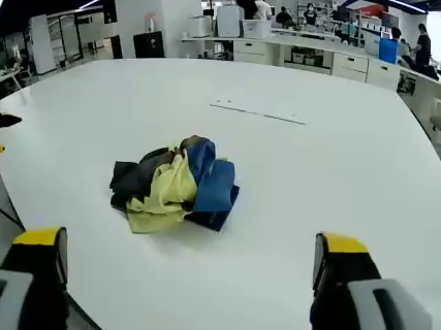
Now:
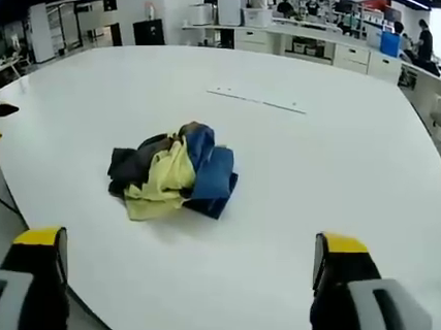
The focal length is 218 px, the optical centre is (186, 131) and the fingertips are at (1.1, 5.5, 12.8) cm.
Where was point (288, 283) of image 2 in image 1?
[289, 289]
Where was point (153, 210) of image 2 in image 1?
[155, 224]
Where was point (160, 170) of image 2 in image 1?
[162, 184]
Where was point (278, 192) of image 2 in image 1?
[279, 203]
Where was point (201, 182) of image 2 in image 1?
[203, 194]
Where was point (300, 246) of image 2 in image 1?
[302, 255]
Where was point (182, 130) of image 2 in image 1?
[183, 144]
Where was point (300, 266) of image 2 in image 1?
[300, 272]
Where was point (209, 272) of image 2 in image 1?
[211, 284]
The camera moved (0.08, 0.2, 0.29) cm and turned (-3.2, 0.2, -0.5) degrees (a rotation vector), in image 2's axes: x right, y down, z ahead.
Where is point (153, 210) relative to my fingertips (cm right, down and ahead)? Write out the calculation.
In image 1: (155, 224)
Lens distortion: small
Without the rotation = (155, 224) rotated by (3.2, -0.2, 0.5) degrees = (154, 210)
Disparity in x = 154 − 153 = 1 px, too small to triangulate
Depth by eye ≈ 27.9 cm
Right of the camera ≈ -4.5 cm
Down from the camera ≈ 10.7 cm
Offset = (right, down, depth) − fingertips = (-4.5, 10.7, 27.9) − (1.1, 5.5, 12.8) = (-5.6, 5.2, 15.1) cm
Would the fingertips close on that exact spot? no
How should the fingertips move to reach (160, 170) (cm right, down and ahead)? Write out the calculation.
In image 1: (162, 184)
Lens distortion: small
Without the rotation = (162, 184) rotated by (3.2, -0.2, 0.5) degrees = (161, 171)
Disparity in x = 161 − 160 = 1 px, too small to triangulate
Depth by eye ≈ 26.4 cm
Right of the camera = (x − centre x) × depth / focal length = (160 − 186) × 26.4 / 218 = -3.1 cm
Down from the camera = (y − centre y) × depth / focal length = (170 − 131) × 26.4 / 218 = 4.7 cm
Offset = (right, down, depth) − fingertips = (-3.1, 4.7, 26.4) − (1.1, 5.5, 12.8) = (-4.2, -0.8, 13.6) cm
Would the fingertips close on that exact spot? no
